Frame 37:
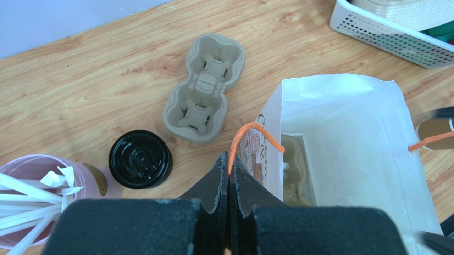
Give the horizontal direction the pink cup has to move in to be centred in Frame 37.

Right

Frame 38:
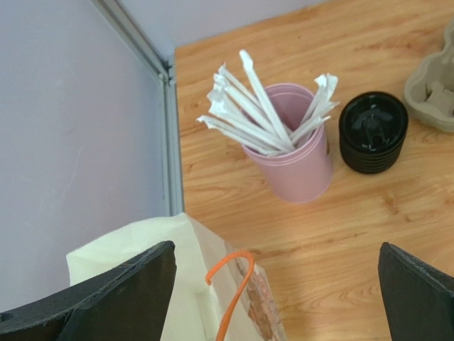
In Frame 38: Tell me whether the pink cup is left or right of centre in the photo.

Right

